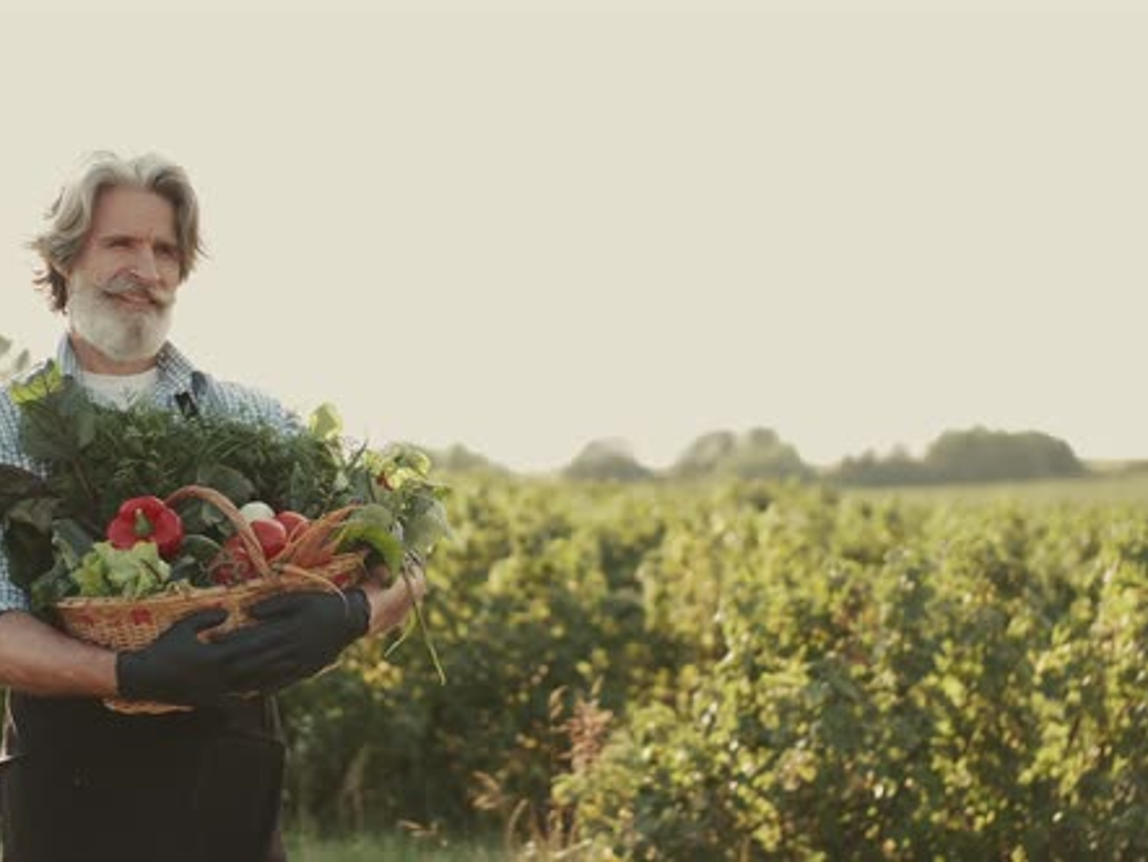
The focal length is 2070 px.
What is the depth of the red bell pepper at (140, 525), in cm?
370.1
